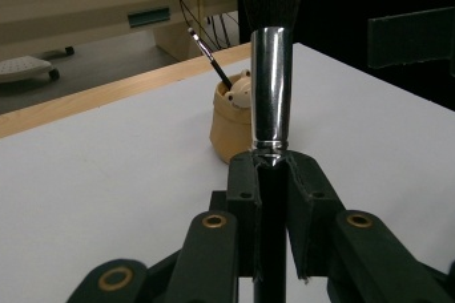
Determine the length of the silver ferrule. A rough figure will do. Answer: roughly 0.03 meters
Could you tell me the width of the silver ferrule? A rough figure will do. Answer: roughly 0.01 meters
Find the depth of the silver ferrule. A rough figure will do. Answer: roughly 0.08 meters
